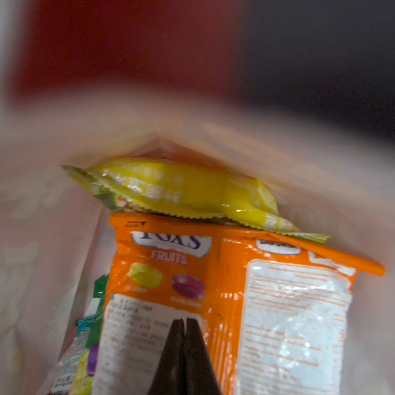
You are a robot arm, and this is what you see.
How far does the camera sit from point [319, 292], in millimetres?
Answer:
134 mm
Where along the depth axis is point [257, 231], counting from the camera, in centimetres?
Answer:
13.0 cm
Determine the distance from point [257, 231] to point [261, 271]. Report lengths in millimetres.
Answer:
22 mm
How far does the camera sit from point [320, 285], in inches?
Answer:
5.3 in
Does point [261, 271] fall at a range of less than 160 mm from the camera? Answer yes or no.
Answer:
Yes
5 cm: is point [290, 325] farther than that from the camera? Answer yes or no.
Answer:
Yes
